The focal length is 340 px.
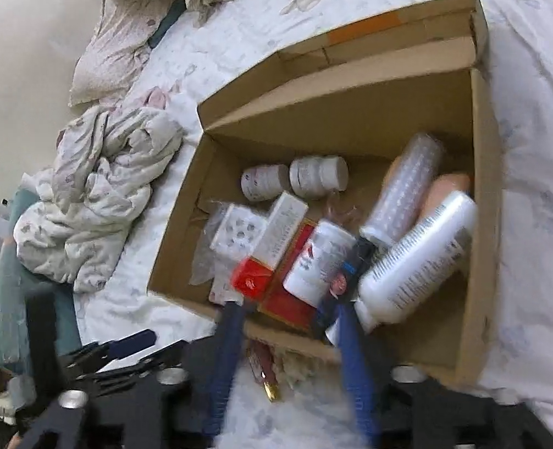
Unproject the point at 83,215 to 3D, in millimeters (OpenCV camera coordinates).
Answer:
(-378, -17, 586)

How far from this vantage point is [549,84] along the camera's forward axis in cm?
19.4

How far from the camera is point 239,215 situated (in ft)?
1.092

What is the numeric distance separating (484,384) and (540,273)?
0.085 m

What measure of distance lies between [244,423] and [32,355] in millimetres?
204

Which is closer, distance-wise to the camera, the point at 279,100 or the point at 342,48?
the point at 279,100

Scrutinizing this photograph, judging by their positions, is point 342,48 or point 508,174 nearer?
point 508,174

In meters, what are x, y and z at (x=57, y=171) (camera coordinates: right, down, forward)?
(-0.435, -0.105, 0.566)

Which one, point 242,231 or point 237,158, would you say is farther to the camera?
point 237,158

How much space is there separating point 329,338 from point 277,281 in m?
0.065

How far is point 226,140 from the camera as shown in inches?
14.10

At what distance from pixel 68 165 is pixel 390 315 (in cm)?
63.3

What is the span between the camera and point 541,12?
0.215 metres

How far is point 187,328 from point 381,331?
24.3cm

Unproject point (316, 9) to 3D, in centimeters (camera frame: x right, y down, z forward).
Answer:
(6.7, -37.2, 49.7)

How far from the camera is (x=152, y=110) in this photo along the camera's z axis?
61.2 centimetres

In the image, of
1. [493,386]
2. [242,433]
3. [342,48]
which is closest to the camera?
[493,386]

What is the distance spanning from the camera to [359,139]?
11.20 inches

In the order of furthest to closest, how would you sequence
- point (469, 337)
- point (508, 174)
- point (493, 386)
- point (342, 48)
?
1. point (342, 48)
2. point (508, 174)
3. point (493, 386)
4. point (469, 337)

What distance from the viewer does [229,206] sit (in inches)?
13.22

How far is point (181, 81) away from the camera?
79.6 cm

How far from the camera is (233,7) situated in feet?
2.736

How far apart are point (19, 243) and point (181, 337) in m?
0.559
